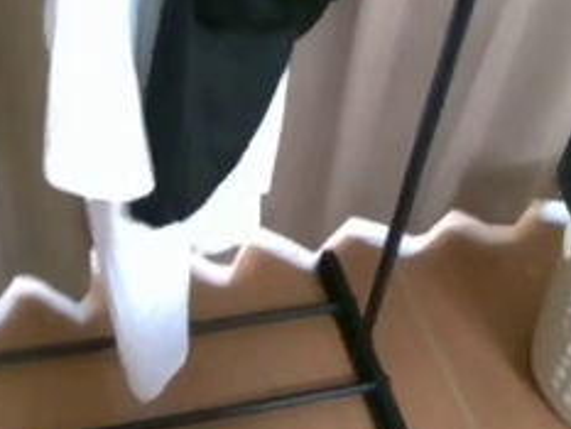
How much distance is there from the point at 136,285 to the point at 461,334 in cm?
78.1

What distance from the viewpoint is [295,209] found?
4.682 ft

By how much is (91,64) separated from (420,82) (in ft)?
2.715

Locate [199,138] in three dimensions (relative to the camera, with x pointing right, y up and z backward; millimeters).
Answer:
(-75, 67, -689)

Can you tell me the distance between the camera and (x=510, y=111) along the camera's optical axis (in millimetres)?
1404

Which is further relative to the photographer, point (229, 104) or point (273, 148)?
point (273, 148)

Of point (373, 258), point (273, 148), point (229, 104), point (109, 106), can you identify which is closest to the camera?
point (109, 106)

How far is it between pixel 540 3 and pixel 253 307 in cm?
68.4

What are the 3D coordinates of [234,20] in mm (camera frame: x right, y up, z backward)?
(-42, 157, -638)

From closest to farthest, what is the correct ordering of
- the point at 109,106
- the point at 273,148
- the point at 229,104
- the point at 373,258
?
the point at 109,106 < the point at 229,104 < the point at 273,148 < the point at 373,258

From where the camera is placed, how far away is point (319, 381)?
1.348m

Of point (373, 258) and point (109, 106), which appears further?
point (373, 258)

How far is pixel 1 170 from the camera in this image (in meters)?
1.166

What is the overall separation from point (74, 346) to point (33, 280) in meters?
0.144

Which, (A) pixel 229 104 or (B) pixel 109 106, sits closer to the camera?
(B) pixel 109 106

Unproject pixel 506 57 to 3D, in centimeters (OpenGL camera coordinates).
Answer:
(34.7, 25.1, -129.4)

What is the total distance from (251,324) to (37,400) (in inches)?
14.89

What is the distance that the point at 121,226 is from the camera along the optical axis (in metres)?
0.761

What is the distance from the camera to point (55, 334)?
1365 mm

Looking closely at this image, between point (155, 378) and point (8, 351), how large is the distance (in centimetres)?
48.5

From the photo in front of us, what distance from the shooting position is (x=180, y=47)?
0.600m

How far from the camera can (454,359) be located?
4.635 feet

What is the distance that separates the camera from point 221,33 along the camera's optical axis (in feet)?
2.125
